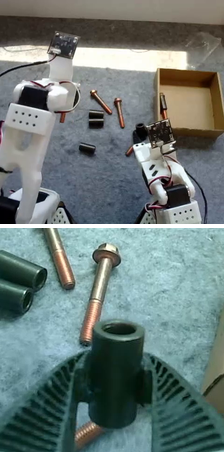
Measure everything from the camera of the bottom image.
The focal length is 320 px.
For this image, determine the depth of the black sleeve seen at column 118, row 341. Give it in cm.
11.1
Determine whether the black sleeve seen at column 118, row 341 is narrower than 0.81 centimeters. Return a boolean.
False
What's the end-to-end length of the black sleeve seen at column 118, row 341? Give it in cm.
3.9
